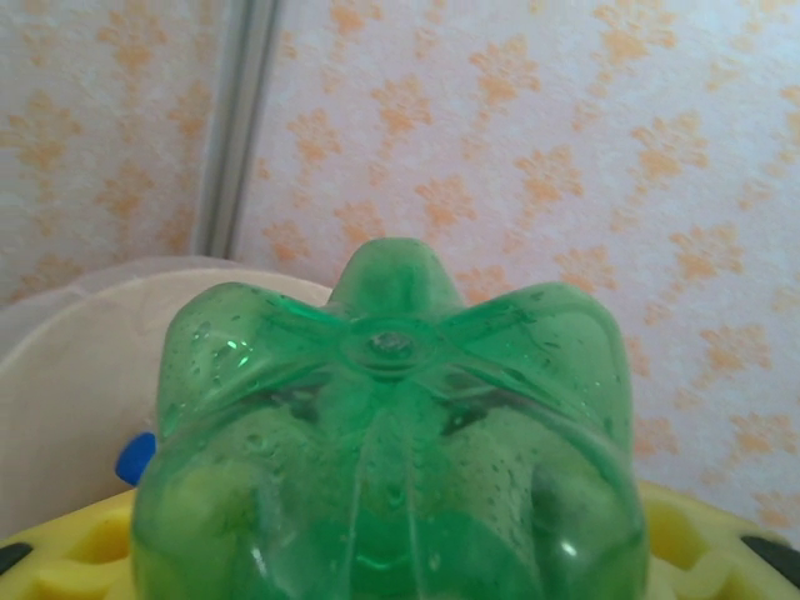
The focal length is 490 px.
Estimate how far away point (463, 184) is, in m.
0.450
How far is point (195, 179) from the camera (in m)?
0.490
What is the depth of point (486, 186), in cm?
44.3
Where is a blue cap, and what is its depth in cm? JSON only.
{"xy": [131, 463], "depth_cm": 29.5}
